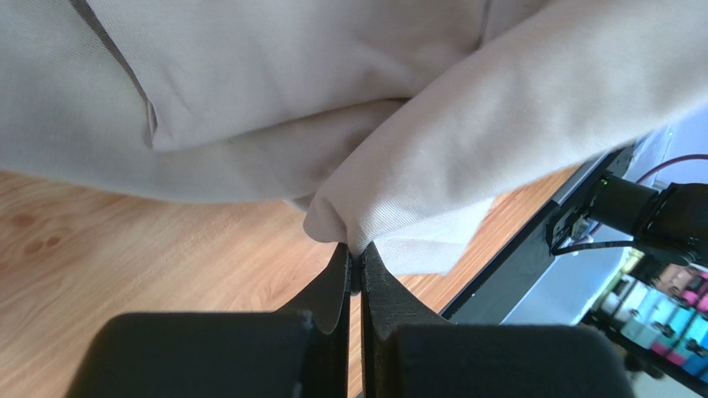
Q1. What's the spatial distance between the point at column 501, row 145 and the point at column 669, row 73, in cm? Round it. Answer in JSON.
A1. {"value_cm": 6}

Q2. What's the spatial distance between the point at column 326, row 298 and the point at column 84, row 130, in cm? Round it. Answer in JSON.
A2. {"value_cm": 9}

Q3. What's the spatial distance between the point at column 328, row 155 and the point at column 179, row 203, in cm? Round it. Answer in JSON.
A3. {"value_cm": 7}

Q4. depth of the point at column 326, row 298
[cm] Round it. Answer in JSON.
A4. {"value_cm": 9}

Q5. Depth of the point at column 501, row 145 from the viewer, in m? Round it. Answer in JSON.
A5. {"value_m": 0.12}

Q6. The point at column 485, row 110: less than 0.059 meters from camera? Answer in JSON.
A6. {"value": false}

